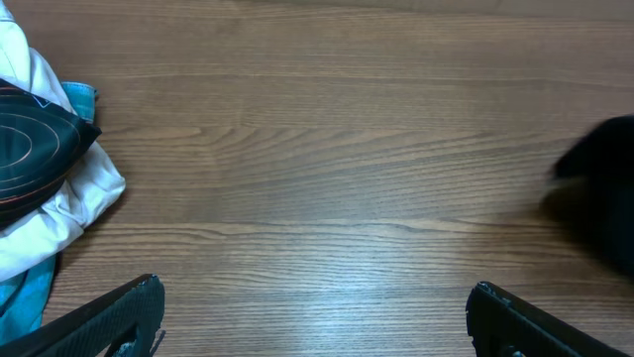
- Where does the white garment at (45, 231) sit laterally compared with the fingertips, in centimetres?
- Left by 21.9 cm
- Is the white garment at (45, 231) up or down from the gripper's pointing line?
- Down
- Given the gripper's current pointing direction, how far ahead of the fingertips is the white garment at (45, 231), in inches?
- 5.5 in
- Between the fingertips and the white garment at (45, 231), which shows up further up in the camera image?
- The white garment at (45, 231)
